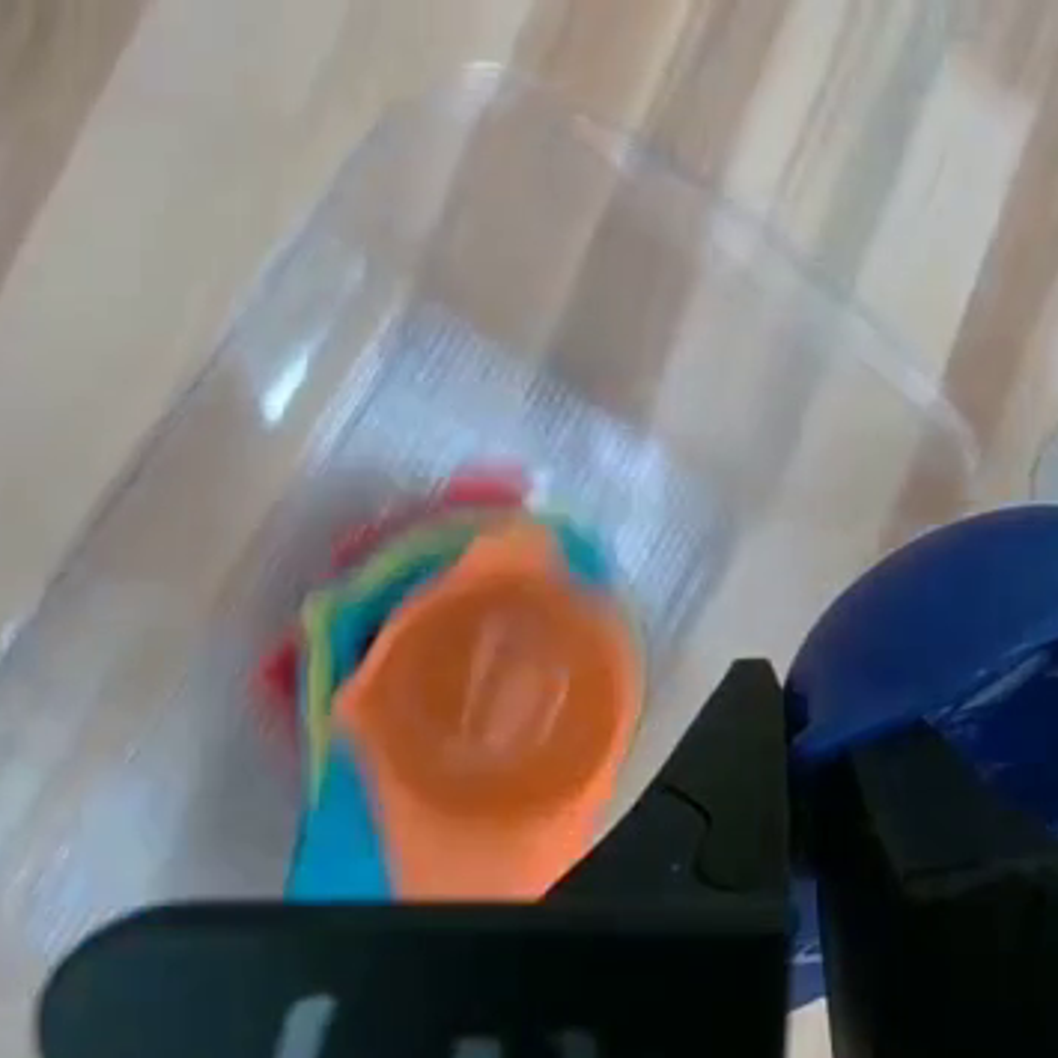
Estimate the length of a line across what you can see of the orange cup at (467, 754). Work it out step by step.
Physical size ≈ 7.0 cm
Endpoints: (383, 839), (615, 607)
Apparent size = √((615 - 383)² + (839 - 607)²) = 328 px
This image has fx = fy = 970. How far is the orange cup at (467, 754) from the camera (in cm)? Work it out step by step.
Distance from the camera = focal length · physical size / apparent size = 970 · 7.0 / 328 = 20.7 cm
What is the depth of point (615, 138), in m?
0.303
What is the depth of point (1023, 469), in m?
0.361
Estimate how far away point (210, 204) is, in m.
0.259
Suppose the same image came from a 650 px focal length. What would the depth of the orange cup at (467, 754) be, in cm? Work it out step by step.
Distance from the camera = focal length · physical size / apparent size = 650 · 7.0 / 328 = 13.9 cm
